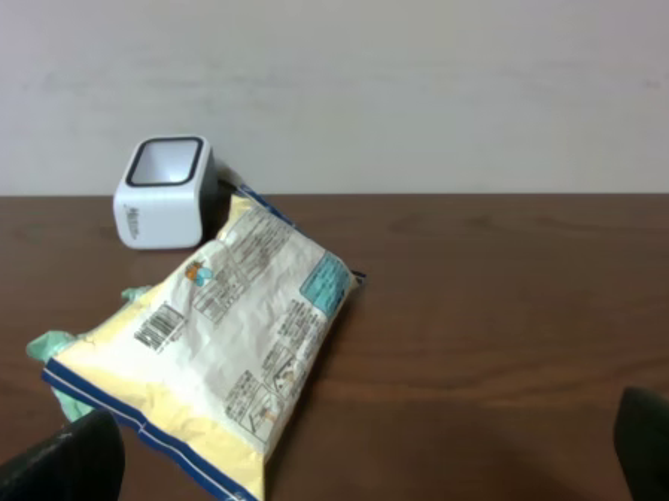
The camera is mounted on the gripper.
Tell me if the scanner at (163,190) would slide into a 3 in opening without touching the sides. No
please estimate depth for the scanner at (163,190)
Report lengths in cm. 48.0 cm
